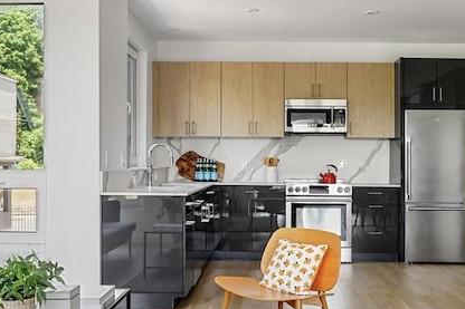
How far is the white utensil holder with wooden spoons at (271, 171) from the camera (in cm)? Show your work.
Edge pixels: (272, 156), (270, 182)
Actual span ≈ 32.4 cm
Apparent span = √((272 - 270)² + (182 - 156)²) = 26 px
Focal length ≈ 570 px
Depth = focal length × actual span / apparent span = 570 × 32.4 / 26 = 710.3 cm
